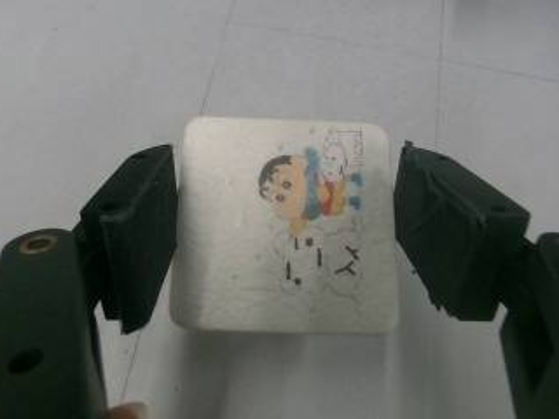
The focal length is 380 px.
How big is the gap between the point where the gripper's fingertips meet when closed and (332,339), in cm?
5.3

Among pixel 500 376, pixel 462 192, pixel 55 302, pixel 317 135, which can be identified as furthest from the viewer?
pixel 500 376

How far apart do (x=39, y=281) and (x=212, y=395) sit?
77 millimetres

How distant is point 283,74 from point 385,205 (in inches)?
3.41

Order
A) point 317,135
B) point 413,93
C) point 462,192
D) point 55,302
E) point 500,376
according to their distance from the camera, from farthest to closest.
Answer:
point 413,93, point 500,376, point 317,135, point 462,192, point 55,302

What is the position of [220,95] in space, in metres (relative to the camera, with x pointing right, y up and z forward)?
(-0.024, 0.046, 0.150)

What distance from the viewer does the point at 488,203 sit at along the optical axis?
72 millimetres

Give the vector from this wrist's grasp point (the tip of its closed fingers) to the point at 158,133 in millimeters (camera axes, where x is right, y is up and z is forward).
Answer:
(-46, 25, 35)

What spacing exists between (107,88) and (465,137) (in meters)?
0.144

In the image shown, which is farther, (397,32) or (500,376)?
(397,32)

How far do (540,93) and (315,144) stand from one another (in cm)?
12.5

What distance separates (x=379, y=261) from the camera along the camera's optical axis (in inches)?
3.54

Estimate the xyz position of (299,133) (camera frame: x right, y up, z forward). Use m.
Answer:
(0.005, 0.019, 0.096)

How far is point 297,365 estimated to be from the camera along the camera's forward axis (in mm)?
121

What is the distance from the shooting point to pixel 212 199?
0.297 ft

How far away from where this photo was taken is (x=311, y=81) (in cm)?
15.6

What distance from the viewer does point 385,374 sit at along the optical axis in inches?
4.82

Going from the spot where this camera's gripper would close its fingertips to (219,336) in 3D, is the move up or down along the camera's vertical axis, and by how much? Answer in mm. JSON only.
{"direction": "down", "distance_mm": 46}

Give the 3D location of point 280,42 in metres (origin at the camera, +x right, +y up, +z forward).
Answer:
(0.000, 0.071, 0.161)

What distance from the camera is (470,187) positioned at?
0.078 m

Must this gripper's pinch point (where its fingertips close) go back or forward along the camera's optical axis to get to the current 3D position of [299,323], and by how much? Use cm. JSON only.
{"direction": "back", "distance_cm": 2.3}

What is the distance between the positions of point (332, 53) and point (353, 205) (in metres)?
0.095

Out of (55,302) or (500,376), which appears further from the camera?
(500,376)

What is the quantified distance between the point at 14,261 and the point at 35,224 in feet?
0.256

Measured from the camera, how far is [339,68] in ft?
0.522

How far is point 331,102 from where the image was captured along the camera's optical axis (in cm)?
15.4

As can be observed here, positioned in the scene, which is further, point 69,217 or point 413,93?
point 413,93
